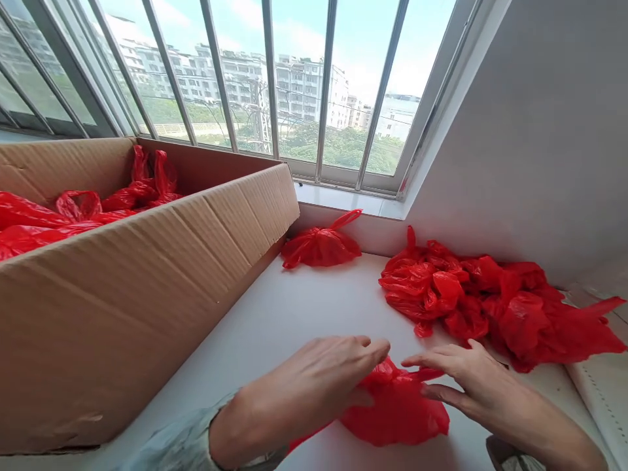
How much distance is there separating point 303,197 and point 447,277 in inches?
21.52

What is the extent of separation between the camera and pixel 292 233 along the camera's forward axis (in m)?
0.610

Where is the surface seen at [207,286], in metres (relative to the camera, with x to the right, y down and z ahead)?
(-0.116, 0.077, 0.266)

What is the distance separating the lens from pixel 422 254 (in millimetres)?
492

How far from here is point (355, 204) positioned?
649 mm

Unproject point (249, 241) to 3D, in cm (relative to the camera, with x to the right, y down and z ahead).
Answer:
(-9.1, 1.1, 33.2)

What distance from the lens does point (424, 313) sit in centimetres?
36.8

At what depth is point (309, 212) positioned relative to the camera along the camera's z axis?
0.558 meters

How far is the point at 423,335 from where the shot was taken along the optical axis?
0.338 metres

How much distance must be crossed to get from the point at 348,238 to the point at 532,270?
0.434 m

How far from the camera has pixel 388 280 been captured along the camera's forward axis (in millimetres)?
425

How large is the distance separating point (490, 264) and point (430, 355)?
0.252 m

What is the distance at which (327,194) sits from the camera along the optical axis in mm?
669

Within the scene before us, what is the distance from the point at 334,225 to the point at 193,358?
397 mm

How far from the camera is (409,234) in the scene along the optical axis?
47.0cm

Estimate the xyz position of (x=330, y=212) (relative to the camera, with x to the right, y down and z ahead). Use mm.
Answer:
(45, -77, 531)

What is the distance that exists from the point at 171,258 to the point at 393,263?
15.96 inches
